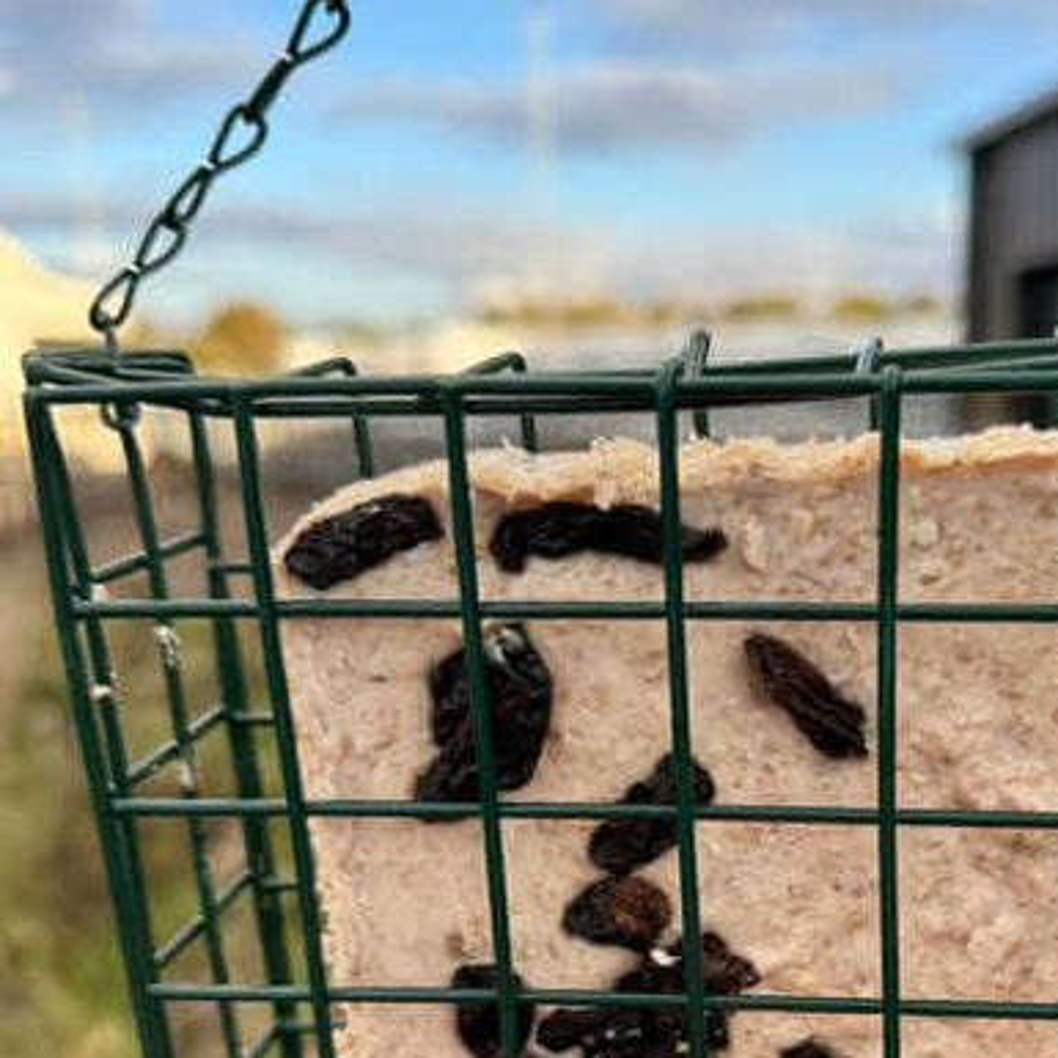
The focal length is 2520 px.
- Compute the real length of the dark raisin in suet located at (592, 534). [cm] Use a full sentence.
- Physically, the dark raisin in suet located at (592, 534) is about 2.5 cm in length.
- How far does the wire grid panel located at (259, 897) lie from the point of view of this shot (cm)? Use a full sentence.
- The distance from the camera to the wire grid panel located at (259, 897) comes out to 33.1 cm.
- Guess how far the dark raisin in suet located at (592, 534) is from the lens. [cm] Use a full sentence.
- The dark raisin in suet located at (592, 534) lies at roughly 27.2 cm from the camera.
